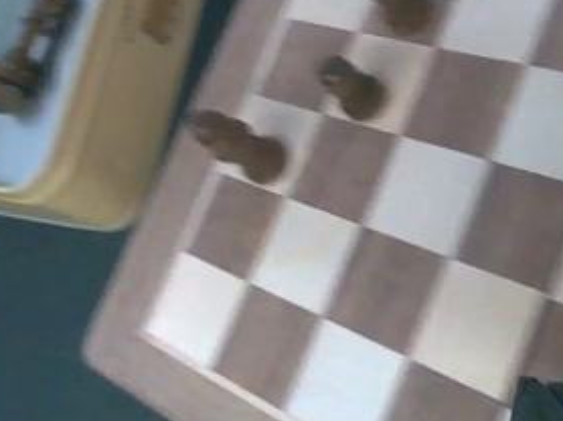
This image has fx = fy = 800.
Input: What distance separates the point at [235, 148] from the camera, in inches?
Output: 9.7 inches
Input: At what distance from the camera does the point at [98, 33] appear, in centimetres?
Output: 28.9 centimetres
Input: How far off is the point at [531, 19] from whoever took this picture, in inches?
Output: 9.4 inches
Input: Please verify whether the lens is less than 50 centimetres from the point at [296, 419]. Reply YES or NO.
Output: YES
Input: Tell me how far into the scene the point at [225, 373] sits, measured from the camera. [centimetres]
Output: 25.7 centimetres
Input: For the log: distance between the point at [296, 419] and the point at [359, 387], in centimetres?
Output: 2.2 centimetres
